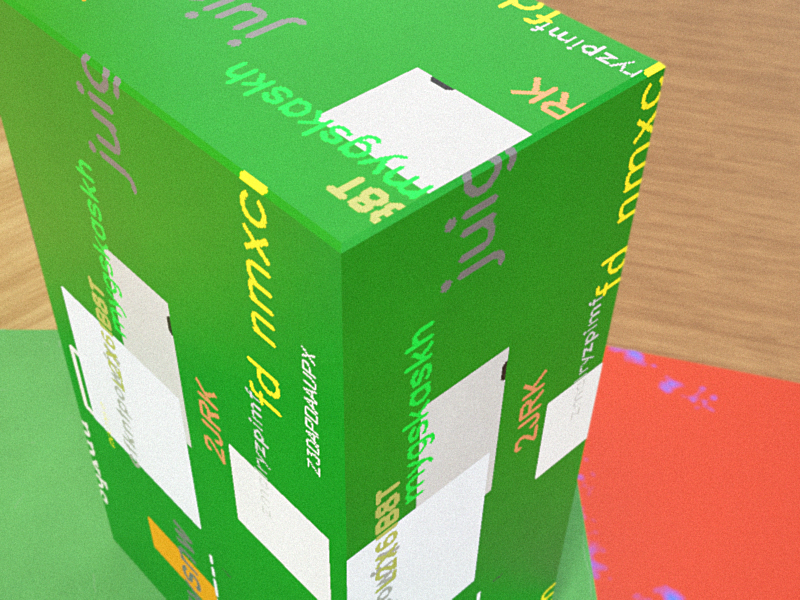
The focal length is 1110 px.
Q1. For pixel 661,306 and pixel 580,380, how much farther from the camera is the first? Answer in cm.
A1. Pixel 661,306 is 154.9 centimetres farther back.

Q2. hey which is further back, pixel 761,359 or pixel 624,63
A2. That would be pixel 761,359.

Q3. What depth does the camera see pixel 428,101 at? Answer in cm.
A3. About 15.9 centimetres from the camera.

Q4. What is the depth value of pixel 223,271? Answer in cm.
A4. The camera is 16.4 centimetres from pixel 223,271.

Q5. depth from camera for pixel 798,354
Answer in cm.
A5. Looks like 168.9 centimetres.

